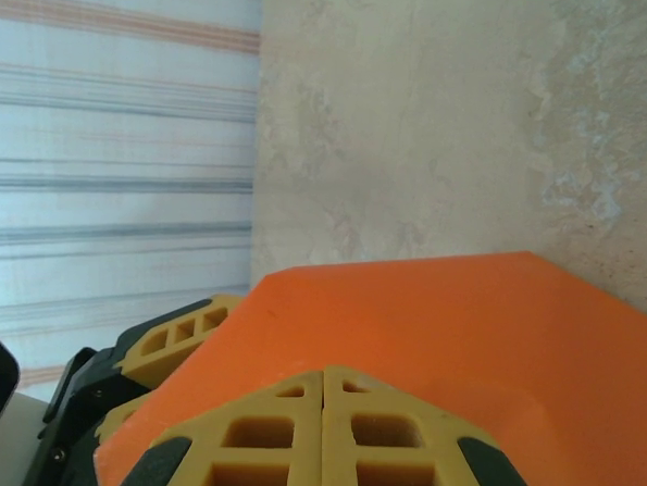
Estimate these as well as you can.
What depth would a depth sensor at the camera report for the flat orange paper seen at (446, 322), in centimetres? 13.3 cm.
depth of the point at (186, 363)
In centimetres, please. 12.7 cm.
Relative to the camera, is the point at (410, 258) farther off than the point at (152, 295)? No.
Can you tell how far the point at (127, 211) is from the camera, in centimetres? 64.9 cm.
